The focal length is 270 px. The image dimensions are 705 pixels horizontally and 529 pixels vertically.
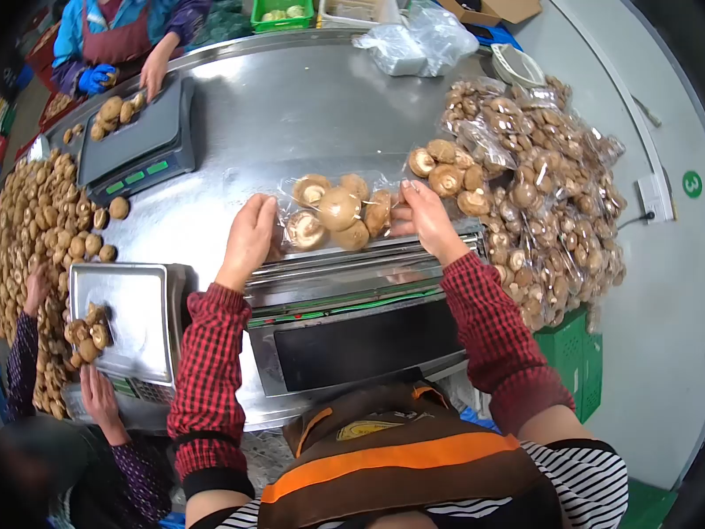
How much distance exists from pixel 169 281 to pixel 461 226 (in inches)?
24.20

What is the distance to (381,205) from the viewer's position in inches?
15.03

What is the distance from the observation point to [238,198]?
435mm

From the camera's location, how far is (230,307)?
0.323 m

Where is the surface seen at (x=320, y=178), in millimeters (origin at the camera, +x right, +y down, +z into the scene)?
(-49, -127, 389)

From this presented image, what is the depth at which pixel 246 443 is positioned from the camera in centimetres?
119.9

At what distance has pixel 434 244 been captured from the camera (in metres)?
0.391

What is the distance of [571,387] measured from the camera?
775 mm

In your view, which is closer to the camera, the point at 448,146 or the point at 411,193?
the point at 411,193

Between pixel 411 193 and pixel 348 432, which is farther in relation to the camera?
pixel 411 193

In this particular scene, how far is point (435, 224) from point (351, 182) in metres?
0.137

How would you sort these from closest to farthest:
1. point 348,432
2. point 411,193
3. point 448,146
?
1. point 348,432
2. point 411,193
3. point 448,146

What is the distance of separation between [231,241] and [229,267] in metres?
0.040

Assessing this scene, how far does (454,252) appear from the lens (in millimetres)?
369

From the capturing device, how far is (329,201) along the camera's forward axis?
1.225 ft

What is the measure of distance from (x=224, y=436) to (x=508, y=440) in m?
0.333

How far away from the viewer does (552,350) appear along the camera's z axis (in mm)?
805

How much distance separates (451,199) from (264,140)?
0.476 metres

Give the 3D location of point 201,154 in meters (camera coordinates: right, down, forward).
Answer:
(-0.401, -0.285, 0.588)

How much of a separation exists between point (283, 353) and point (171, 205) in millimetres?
463

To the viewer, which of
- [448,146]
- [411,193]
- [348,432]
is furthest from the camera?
[448,146]

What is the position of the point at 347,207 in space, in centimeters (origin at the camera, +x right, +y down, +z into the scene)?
(-0.7, -7.9, 36.7)
